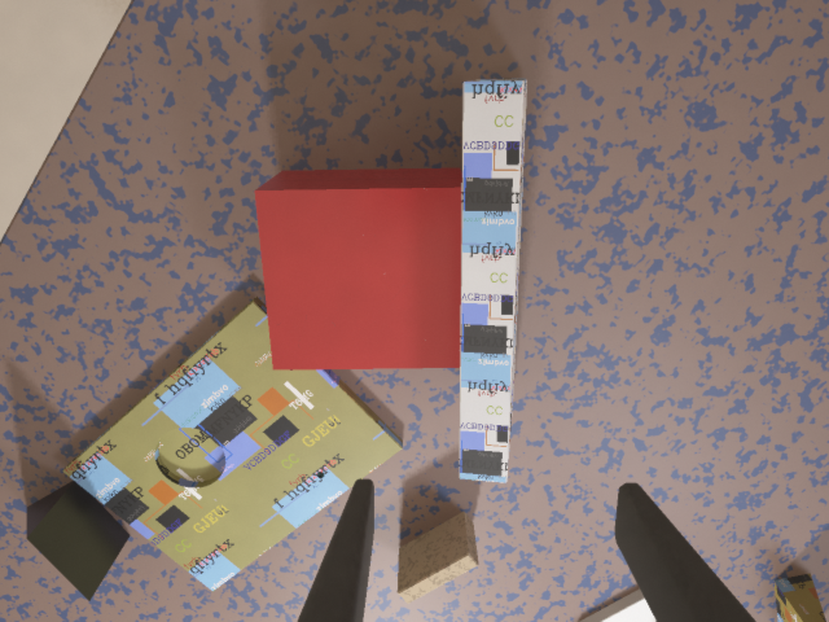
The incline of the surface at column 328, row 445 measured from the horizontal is 0 degrees.
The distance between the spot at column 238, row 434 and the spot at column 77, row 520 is 11 cm.
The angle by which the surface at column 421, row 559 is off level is 90 degrees.
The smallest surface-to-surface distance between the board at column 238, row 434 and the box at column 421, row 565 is 6 cm.
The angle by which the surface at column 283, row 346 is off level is 0 degrees.
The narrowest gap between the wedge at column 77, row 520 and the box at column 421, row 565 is 17 cm.
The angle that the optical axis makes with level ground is 70 degrees.
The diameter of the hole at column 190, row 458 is 4 cm.
